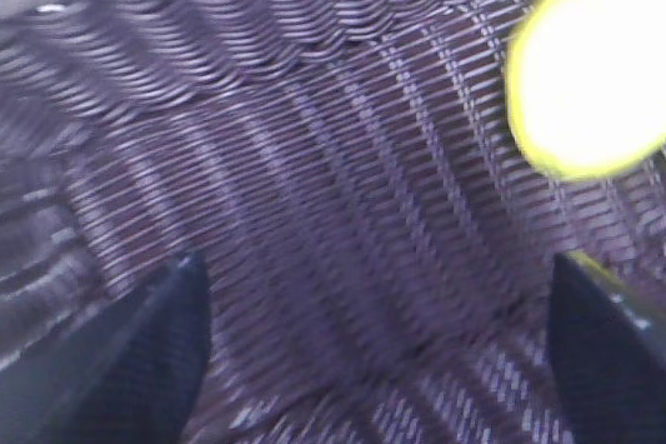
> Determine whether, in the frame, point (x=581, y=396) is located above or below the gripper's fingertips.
below
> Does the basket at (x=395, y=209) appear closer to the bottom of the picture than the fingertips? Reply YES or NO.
NO
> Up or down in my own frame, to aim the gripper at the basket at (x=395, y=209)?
down
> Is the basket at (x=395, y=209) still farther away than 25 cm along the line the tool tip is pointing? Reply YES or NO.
NO
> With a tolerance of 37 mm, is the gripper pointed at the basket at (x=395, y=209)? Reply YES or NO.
NO
